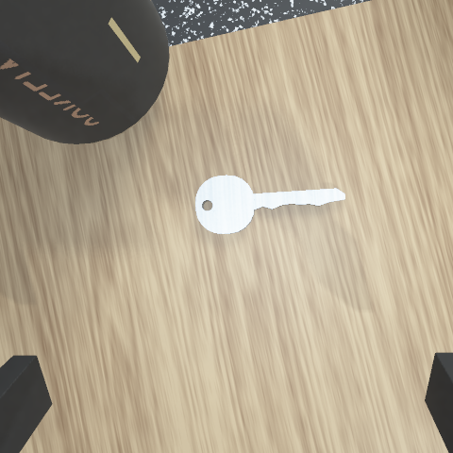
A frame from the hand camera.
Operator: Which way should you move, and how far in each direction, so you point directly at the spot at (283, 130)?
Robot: Shift it 1.4 cm right and 6.1 cm up.
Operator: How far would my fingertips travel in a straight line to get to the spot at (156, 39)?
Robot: It measures 11.1 cm.
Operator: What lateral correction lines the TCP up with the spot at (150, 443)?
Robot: Estimate: 3.4 cm left.
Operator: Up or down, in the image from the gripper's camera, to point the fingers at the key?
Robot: Shift up.
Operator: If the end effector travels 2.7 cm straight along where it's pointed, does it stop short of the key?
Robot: yes
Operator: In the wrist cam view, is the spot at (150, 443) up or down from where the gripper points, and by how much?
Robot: 4.1 cm down.
